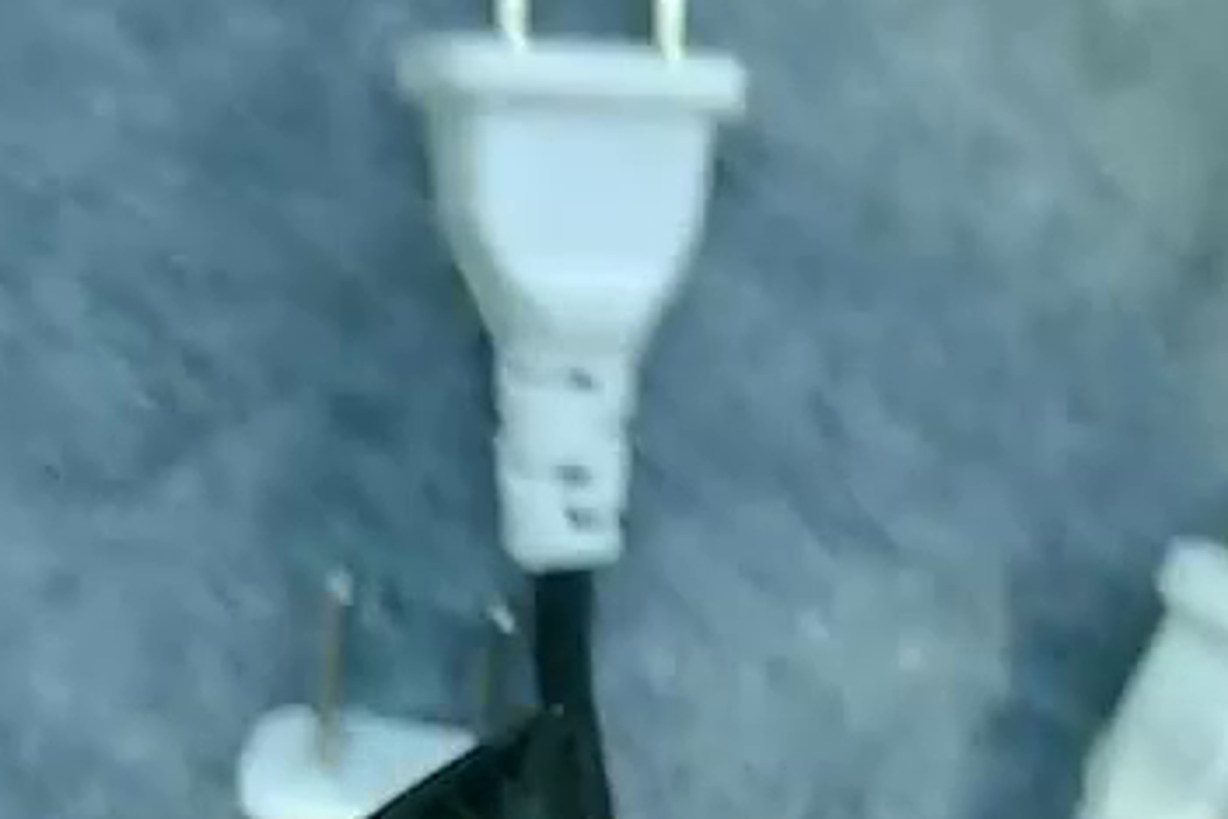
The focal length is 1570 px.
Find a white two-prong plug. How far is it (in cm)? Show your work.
Position in the image: (572, 148)
Edges: (432, 156), (702, 230)
Size in pixels = √((702 - 432)² + (230 - 156)²) = 280 px
Actual size ≈ 1.9 cm
Depth = focal length · actual size / size in pixels = 1570 · 1.9 / 280 = 10.7 cm
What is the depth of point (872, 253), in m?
0.111
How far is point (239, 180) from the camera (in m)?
0.111
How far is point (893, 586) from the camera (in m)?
0.116
